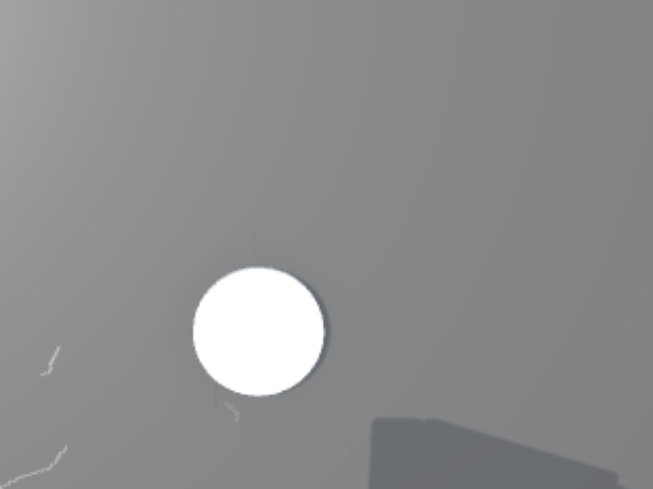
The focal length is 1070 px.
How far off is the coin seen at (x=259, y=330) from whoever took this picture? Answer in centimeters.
19.6cm
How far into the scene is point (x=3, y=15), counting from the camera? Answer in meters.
0.183m
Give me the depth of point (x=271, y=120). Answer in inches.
7.5in
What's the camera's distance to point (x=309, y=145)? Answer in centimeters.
19.3cm
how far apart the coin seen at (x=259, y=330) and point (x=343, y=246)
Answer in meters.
0.022m
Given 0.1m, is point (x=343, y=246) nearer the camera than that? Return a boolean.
false
